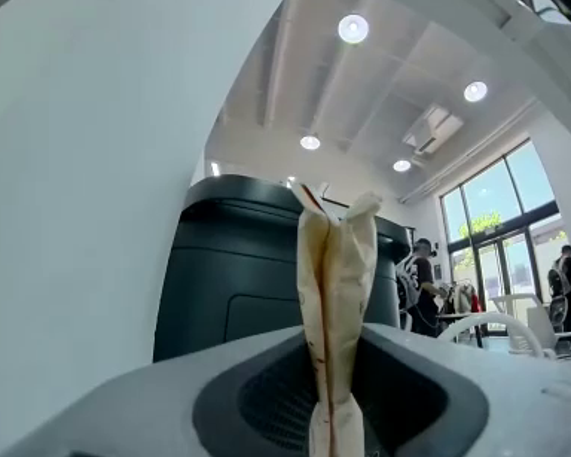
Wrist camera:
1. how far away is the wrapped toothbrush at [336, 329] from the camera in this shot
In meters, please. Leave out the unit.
0.08
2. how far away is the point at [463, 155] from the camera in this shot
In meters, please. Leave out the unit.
4.24
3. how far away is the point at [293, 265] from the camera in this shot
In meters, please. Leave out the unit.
0.38
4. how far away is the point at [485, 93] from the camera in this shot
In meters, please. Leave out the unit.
3.09
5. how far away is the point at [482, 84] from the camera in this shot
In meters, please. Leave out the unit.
2.90
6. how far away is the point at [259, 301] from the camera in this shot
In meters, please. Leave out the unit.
0.34
